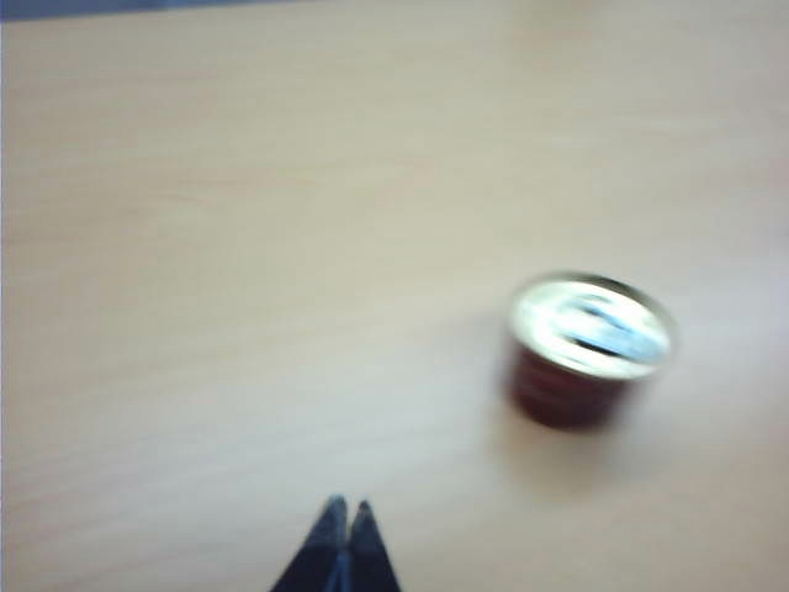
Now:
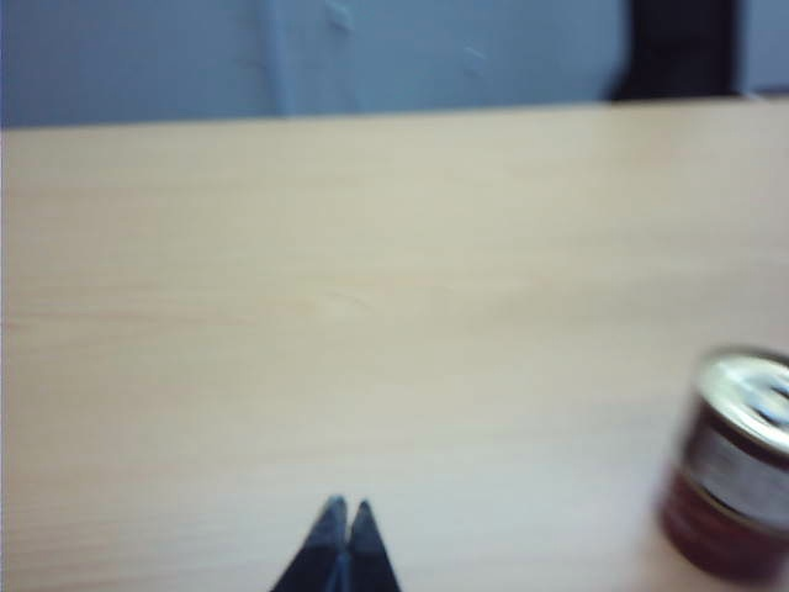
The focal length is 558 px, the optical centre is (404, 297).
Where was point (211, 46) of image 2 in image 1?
out of view
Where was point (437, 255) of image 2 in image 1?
[301, 146]
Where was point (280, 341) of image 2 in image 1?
[114, 253]
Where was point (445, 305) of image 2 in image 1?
[310, 198]
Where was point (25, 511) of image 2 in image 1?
out of view
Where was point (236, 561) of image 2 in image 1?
[58, 499]
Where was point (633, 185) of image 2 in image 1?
[514, 59]
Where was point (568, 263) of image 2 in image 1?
[444, 144]
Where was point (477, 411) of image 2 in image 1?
[342, 306]
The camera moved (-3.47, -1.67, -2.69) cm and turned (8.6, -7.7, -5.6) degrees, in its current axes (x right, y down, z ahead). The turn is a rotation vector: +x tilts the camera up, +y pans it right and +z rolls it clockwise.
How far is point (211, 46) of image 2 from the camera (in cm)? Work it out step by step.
In image 1: out of view, so can't triangulate
Estimated depth ~ 182.9 cm
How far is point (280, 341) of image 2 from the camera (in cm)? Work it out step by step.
In image 1: (114, 253)
Lens distortion: small
With the camera's turn undone = (114, 253) rotated by (-8.6, 7.7, 5.6) degrees = (206, 314)
Disparity in x = 206 - 280 = -74 px
Pixels from centre = 206 - 404 = -198 px
Depth = (focal length * move right - pixels from centre * move ahead) / disparity = (558 * (-3.47) - (-198) * (-2.69)) / (-74) = (-1936.26 - 532.62) / (-74) = -2468.88 / (-74) = 33.4 cm
